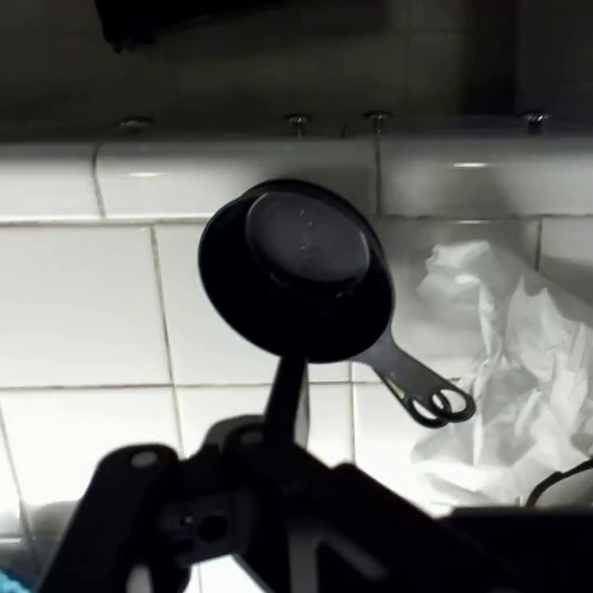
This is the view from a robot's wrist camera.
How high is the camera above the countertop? 34.0 centimeters
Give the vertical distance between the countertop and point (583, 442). 1.5 centimeters
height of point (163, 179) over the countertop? 0.0 centimeters
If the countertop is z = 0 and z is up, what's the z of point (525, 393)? 3.2 centimeters
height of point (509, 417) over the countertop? 1.9 centimeters
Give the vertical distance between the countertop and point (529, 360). 2.6 centimeters
